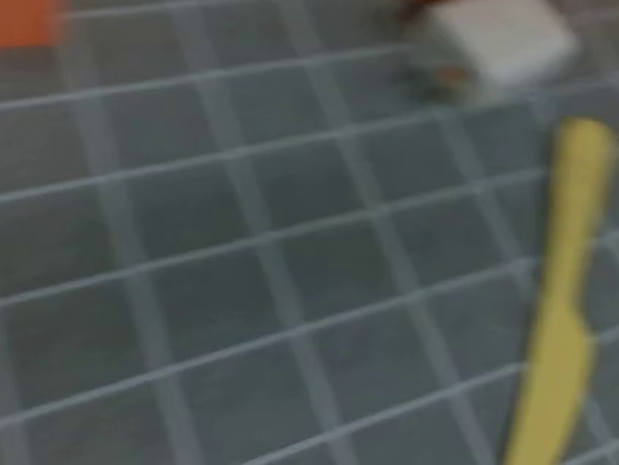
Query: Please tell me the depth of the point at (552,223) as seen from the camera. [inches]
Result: 15.6in
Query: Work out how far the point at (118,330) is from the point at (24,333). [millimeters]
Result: 32mm
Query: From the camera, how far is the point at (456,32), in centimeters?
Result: 41.2cm
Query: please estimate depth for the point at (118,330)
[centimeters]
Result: 32.6cm
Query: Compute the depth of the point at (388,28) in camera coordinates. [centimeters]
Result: 43.6cm
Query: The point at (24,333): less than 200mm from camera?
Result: no
